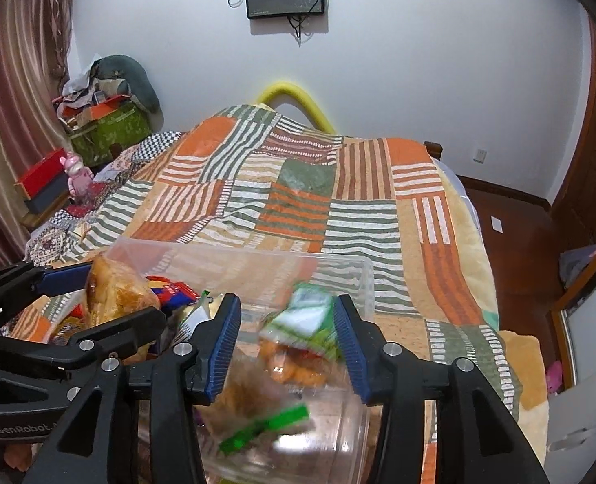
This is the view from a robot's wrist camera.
### i need the depth for the spot at pixel column 355, row 83
A) 0.57 meters B) 1.15 meters
B

### What depth would a depth sensor at the camera report for the spot at pixel column 310, row 68?
A) 1.13 meters B) 1.96 meters
A

### Is the camera more than 2 meters away from the spot at pixel column 241, row 94?
A) Yes B) No
B

### Looking at this photo, is the spot at pixel column 231, row 91 or the spot at pixel column 86, row 298 farther from where the picture was taken?
A) the spot at pixel column 86, row 298 B) the spot at pixel column 231, row 91
B

### What's the z-distance of the spot at pixel column 303, row 70 from the camera?
A) 2.21 meters B) 1.15 meters
B

### The spot at pixel column 154, row 82 is how far from the camera?
A) 1.22 meters B) 0.63 meters
A

